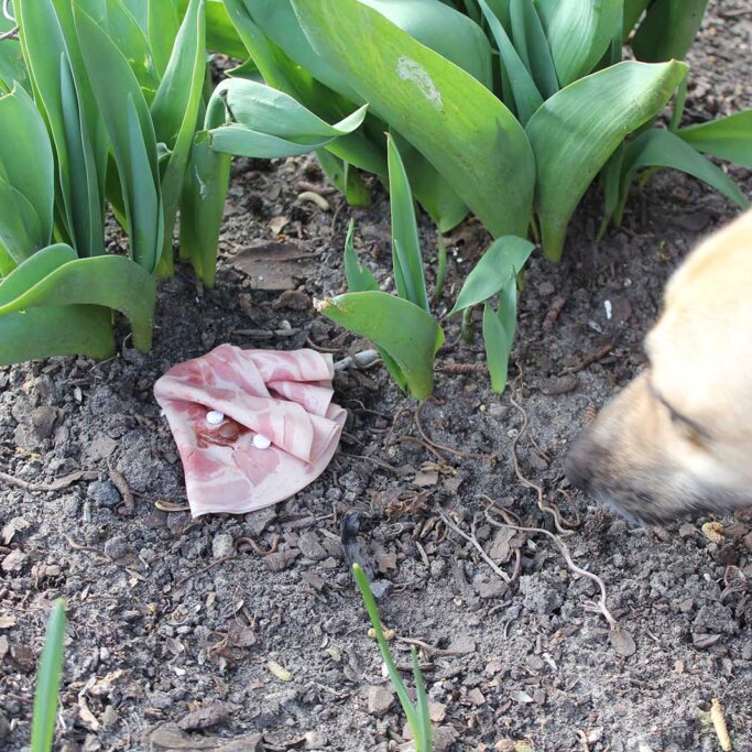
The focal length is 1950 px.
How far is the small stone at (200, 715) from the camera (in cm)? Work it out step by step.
Edge pixels: (177, 725), (231, 709)
Actual size ≈ 2.5 cm
Size in the image = √((231 - 177)² + (725 - 709)²) = 56 px
Distance from the camera = focal length × actual size / size in the image = 1950 × 2.5 / 56 = 87.1 cm
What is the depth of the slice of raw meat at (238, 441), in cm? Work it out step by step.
Edge pixels: (162, 413), (346, 413)
Actual size ≈ 9.1 cm
Size in the image = 346 - 162 = 184 px
Distance from the camera = focal length × actual size / size in the image = 1950 × 9.1 / 184 = 96.4 cm
